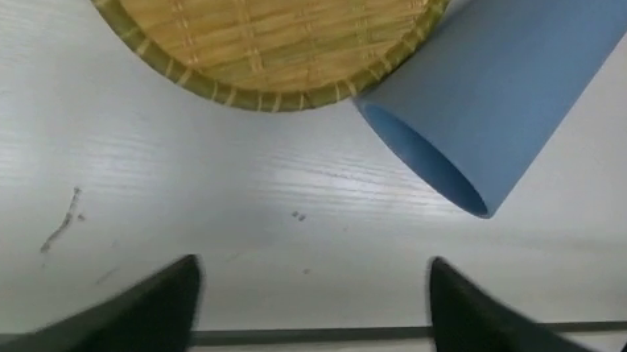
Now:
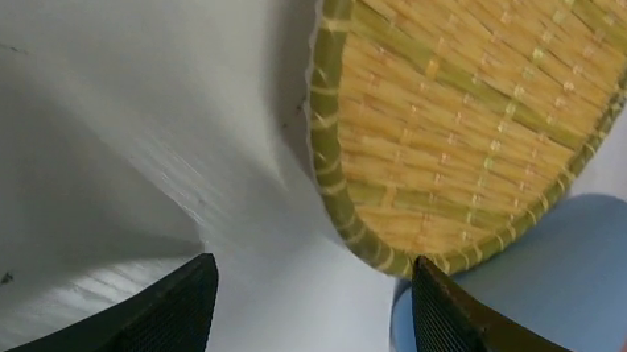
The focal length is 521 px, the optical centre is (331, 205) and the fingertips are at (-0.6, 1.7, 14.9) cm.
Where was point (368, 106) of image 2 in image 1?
[183, 19]
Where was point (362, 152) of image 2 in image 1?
[202, 47]
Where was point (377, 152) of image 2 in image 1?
[219, 40]
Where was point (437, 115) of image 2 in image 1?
out of view
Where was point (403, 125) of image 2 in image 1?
[233, 12]
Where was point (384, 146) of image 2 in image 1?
[224, 33]
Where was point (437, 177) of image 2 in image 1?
[304, 26]
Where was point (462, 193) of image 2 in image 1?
[341, 25]
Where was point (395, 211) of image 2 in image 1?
[270, 68]
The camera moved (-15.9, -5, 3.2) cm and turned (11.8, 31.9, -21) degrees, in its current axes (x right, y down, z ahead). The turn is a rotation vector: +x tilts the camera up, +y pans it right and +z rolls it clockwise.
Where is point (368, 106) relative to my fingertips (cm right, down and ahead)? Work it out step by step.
In image 1: (183, 19)
Lens distortion: small
Without the rotation = (183, 19) rotated by (-11.8, -31.9, 21) degrees = (-107, -21)
Disparity in x = -107 - 368 = -475 px
Pixels from centre = -107 - 331 = -438 px
Depth = (focal length * move right - pixels from centre * move ahead) / disparity = (521 * (-15.9) - (-438) * 3.2) / (-475) = (-8283.9 - (-1401.6)) / (-475) = -6882.3 / (-475) = 14.5 cm
Right of the camera = (x - centre x) * depth / focal length = (368 - 331) * 14.5 / 521 = 1.0 cm
Down from the camera = (y - centre y) * depth / focal length = (106 - 205) * 14.5 / 521 = -2.8 cm
From the fingertips = (right, down, depth) - fingertips = (1.0, -2.8, 14.5) - (-0.6, 1.7, 14.9) = (1.6, -4.5, -0.4) cm
Between the fingers? no
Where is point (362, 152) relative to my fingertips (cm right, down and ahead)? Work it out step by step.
In image 1: (202, 47)
Lens distortion: small
Without the rotation = (202, 47) rotated by (-11.8, -31.9, 21) degrees = (-98, 21)
Disparity in x = -98 - 362 = -460 px
Pixels from centre = -98 - 331 = -429 px
Depth = (focal length * move right - pixels from centre * move ahead) / disparity = (521 * (-15.9) - (-429) * 3.2) / (-460) = (-8283.9 - (-1372.8)) / (-460) = -6911.1 / (-460) = 15.0 cm
Right of the camera = (x - centre x) * depth / focal length = (362 - 331) * 15.0 / 521 = 0.9 cm
Down from the camera = (y - centre y) * depth / focal length = (152 - 205) * 15.0 / 521 = -1.5 cm
From the fingertips = (right, down, depth) - fingertips = (0.9, -1.5, 15.0) - (-0.6, 1.7, 14.9) = (1.5, -3.2, 0.1) cm
Between the fingers? no
